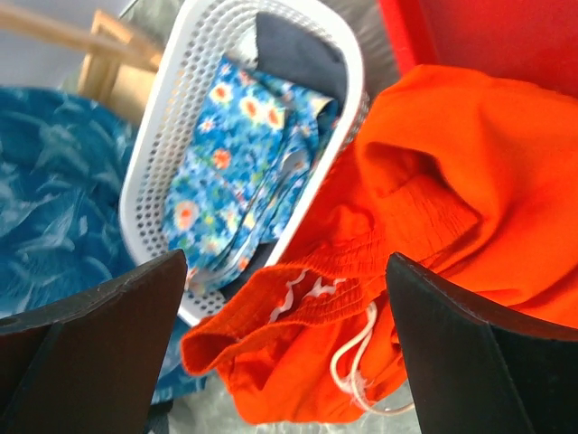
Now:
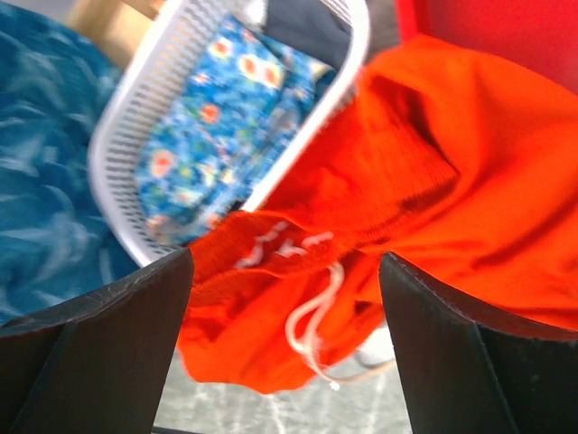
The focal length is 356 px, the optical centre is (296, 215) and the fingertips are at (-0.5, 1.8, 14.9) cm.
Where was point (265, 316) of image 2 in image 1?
[307, 359]
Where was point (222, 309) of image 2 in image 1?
[266, 351]
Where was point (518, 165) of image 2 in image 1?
[542, 201]
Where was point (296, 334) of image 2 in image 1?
[341, 372]
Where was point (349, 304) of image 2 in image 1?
[386, 345]
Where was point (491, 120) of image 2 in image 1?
[506, 159]
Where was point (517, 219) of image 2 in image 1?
[551, 260]
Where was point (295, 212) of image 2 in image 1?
[320, 259]
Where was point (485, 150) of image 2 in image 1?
[504, 189]
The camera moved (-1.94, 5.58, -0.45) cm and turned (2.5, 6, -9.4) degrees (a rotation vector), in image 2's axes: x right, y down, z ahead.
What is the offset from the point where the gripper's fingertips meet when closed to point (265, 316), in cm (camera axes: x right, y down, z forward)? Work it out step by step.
Same point in image 1: (307, 359)
Lens distortion: small
With the camera's turn undone = (307, 359) rotated by (-2.5, -6, 9.4) degrees = (244, 375)
Parallax in y = 375 - 316 = 59 px
Pixels from centre = 375 - 215 = 160 px
Depth = (focal length * move down - pixels from centre * move ahead) / parallax = (356 * 5.58 - 160 * (-0.45)) / 59 = (1986.48 - (-72)) / 59 = 2058.48 / 59 = 34.9 cm
Right of the camera = (x - centre x) * depth / focal length = (265 - 296) * 34.9 / 356 = -3.0 cm
Down from the camera = (y - centre y) * depth / focal length = (316 - 215) * 34.9 / 356 = 9.9 cm
Offset = (right, down, depth) - fingertips = (-3.0, 9.9, 34.9) - (-0.5, 1.8, 14.9) = (-2.5, 8.1, 20.0) cm
If I closed now, would that point be between the fingertips? no
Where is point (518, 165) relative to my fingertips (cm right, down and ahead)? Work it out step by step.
Same point in image 1: (542, 201)
Lens distortion: small
With the camera's turn undone = (542, 201) rotated by (-2.5, -6, 9.4) degrees = (489, 252)
Parallax in y = 252 - 165 = 87 px
Pixels from centre = 252 - 215 = 37 px
Depth = (focal length * move down - pixels from centre * move ahead) / parallax = (356 * 5.58 - 37 * (-0.45)) / 87 = (1986.48 - (-16.65)) / 87 = 2003.13 / 87 = 23.0 cm
Right of the camera: about 14.5 cm
Down from the camera: about -3.2 cm
Offset = (right, down, depth) - fingertips = (14.5, -3.2, 23.0) - (-0.5, 1.8, 14.9) = (15.0, -5.0, 8.1) cm
If I closed now, would that point be between the fingertips? no
